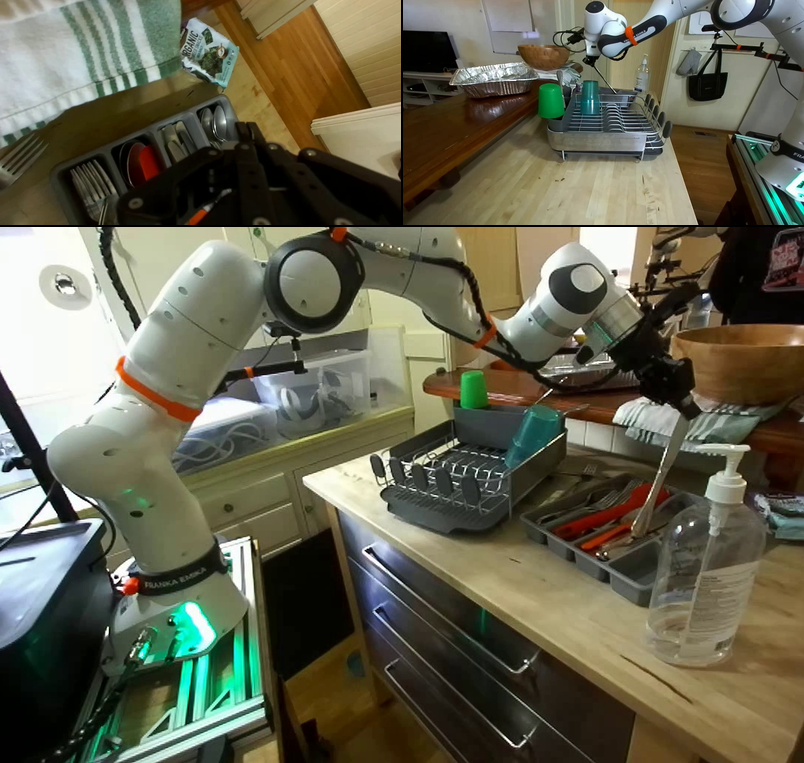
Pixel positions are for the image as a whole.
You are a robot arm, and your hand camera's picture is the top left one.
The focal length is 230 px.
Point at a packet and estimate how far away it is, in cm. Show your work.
Position in the image: (210, 53)
Opposite edges: (195, 75), (218, 32)
Size in pixels = sqrt((218 - 195)^2 + (75 - 32)^2) = 49 px
Physical size ≈ 8.4 cm
Depth = focal length * physical size / size in pixels = 230 * 8.4 / 49 = 39.4 cm
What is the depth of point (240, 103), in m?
0.435
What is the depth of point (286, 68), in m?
1.815
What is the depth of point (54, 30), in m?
0.154
